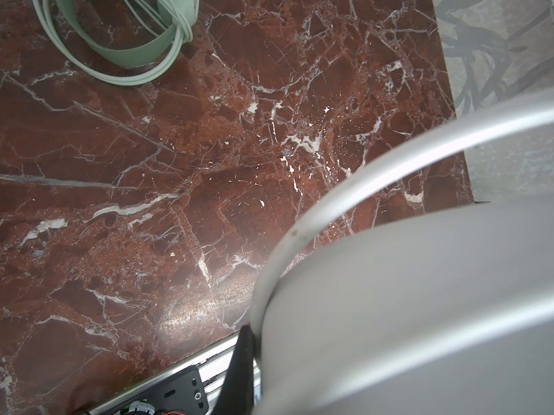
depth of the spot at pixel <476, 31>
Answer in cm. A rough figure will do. Approx. 62cm
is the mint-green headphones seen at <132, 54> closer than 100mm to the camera No
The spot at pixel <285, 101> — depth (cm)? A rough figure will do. Approx. 44cm
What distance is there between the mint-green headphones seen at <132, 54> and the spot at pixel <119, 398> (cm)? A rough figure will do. Approx. 44cm
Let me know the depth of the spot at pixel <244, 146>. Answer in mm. Approx. 402mm
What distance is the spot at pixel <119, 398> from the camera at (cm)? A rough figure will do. Approx. 31cm
